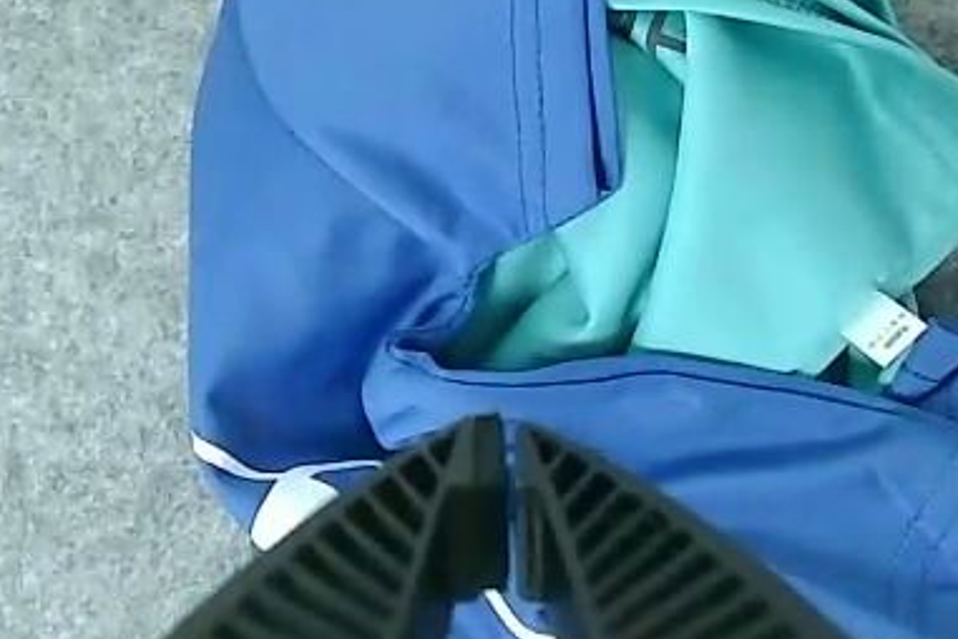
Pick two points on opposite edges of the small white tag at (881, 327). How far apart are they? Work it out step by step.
Physical size ~ 1.4 cm
Edge pixels: (861, 311), (907, 350)
Size in pixels = sqrt((907 - 861)**2 + (350 - 311)**2) = 60 px
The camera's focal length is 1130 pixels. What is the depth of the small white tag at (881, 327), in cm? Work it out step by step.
Depth = focal length * physical size / size in pixels = 1130 * 1.4 / 60 = 26.4 cm
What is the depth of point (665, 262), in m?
0.264
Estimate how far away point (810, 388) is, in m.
0.252
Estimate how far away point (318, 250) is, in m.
0.266
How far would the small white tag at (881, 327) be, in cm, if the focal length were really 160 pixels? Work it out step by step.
Depth = focal length * physical size / size in pixels = 160 * 1.4 / 60 = 3.7 cm
